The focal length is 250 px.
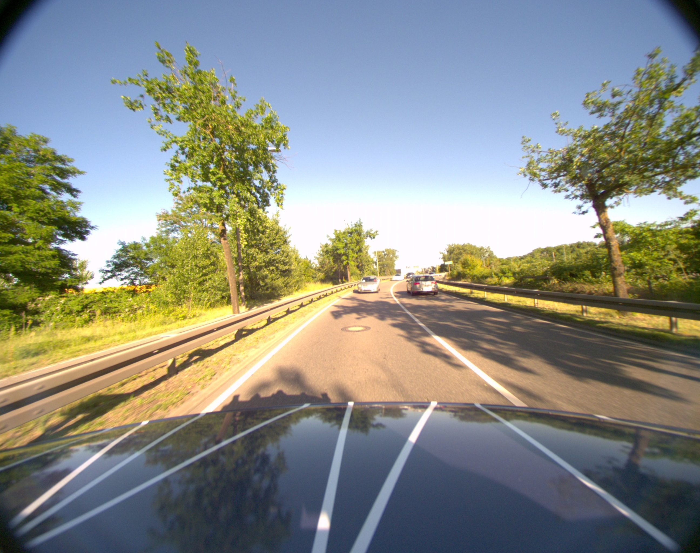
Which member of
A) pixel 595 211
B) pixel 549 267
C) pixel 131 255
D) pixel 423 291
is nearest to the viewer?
pixel 595 211

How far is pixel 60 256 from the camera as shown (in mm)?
11807

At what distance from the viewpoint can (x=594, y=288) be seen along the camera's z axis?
1130cm

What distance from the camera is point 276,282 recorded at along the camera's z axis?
821 inches

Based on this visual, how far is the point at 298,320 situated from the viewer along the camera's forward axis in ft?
30.1

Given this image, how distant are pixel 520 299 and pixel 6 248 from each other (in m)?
21.0

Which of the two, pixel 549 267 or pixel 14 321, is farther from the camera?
pixel 549 267

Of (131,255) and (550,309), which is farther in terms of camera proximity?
(131,255)

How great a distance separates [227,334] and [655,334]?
9.25 m

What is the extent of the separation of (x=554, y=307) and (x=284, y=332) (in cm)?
830

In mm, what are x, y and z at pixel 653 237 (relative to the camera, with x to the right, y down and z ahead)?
(12470, -1736, 10138)

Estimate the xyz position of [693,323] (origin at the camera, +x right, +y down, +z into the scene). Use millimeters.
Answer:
(6203, 798, 4456)

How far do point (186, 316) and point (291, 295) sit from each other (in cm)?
1265

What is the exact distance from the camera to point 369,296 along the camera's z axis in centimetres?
1852

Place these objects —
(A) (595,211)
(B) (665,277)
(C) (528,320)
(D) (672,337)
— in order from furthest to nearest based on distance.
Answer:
1. (B) (665,277)
2. (C) (528,320)
3. (A) (595,211)
4. (D) (672,337)

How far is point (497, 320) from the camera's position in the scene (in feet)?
27.6

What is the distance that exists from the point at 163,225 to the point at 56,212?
59.0 ft

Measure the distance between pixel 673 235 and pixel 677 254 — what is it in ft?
4.38

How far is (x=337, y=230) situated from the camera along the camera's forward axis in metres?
30.6

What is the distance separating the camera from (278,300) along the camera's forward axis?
19139mm

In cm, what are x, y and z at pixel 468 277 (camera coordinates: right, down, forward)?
(1330, -19, 2793)

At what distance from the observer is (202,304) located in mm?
14868

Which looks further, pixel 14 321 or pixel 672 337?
pixel 14 321
